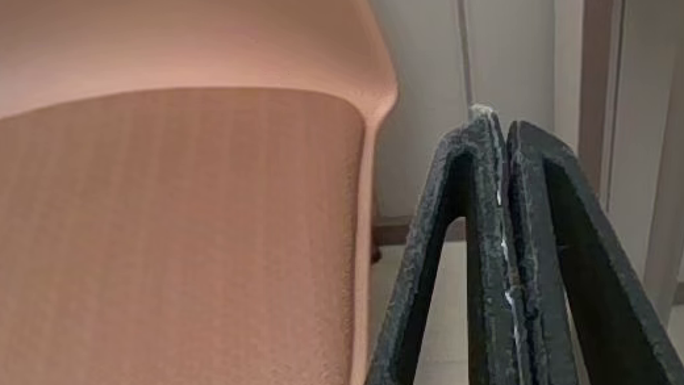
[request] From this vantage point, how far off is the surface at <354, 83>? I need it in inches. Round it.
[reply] 28
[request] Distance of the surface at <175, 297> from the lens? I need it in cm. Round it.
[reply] 57
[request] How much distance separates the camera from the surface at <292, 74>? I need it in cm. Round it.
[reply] 72
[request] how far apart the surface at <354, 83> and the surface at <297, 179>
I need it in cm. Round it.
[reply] 12
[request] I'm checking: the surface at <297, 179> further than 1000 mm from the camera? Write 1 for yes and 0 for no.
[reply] 0
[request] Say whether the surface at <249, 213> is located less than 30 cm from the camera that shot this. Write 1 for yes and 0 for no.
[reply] 0
